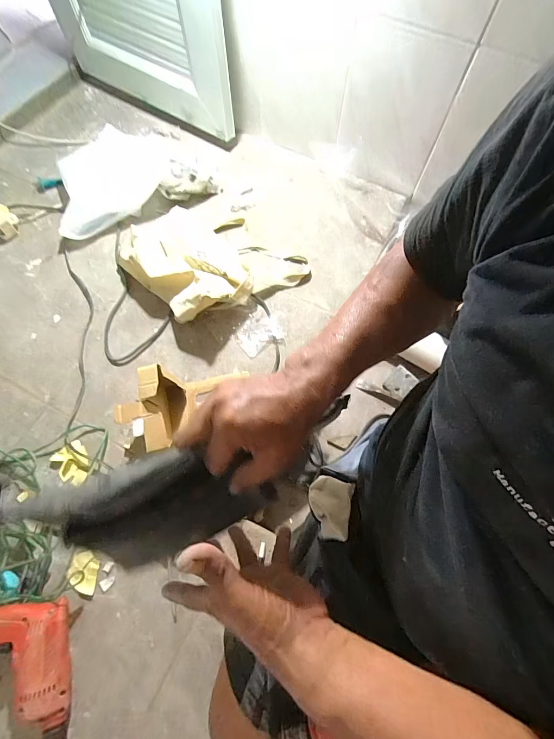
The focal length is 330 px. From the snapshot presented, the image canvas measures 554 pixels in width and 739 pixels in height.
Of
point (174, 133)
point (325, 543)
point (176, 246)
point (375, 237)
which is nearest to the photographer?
point (325, 543)

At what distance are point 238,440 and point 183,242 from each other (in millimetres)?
706

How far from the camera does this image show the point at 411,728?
222 millimetres

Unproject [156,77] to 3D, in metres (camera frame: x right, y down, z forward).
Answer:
(-0.357, -0.866, 0.990)

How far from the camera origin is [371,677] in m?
0.246

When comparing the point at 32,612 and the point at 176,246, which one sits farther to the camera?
the point at 176,246

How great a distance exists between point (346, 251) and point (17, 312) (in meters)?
0.860

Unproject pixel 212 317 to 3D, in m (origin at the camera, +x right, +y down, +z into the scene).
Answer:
(-0.154, -0.124, 0.792)

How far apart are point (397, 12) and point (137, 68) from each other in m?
0.772

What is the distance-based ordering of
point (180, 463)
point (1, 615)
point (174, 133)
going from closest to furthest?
point (180, 463)
point (1, 615)
point (174, 133)

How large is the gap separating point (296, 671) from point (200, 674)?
0.433 metres

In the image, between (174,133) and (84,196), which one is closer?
(84,196)

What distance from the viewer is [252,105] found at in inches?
41.36

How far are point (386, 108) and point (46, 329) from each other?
111.6 centimetres

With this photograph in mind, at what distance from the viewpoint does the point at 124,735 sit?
531mm

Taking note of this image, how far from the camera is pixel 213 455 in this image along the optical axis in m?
0.296

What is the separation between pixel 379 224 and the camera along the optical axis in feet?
3.008

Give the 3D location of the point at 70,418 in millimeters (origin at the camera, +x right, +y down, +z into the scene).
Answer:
(-452, 107, 732)

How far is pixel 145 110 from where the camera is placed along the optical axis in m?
1.101

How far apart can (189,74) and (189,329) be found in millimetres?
726

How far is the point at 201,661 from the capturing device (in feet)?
1.829

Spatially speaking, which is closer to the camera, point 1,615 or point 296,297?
point 1,615

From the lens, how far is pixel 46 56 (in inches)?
47.14
